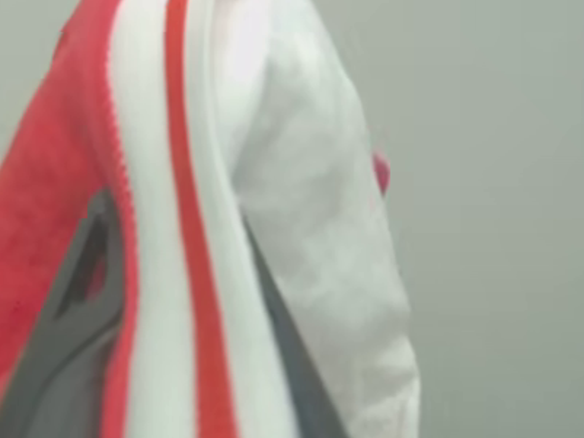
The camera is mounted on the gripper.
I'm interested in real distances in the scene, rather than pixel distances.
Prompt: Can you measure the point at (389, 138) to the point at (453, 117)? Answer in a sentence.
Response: My estimate is 4.3 cm.

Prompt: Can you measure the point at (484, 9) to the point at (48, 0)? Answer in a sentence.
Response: My estimate is 27.9 cm.

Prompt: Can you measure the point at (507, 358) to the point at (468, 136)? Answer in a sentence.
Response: My estimate is 17.0 cm.

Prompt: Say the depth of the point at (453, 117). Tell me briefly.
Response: 48.2 cm.

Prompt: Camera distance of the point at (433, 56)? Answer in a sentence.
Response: It's roughly 46.6 cm from the lens.

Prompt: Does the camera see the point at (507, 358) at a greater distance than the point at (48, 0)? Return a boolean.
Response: True

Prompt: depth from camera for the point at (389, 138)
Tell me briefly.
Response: 48.6 cm, roughly.

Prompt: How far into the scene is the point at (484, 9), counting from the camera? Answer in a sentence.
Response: The depth is 45.5 cm.

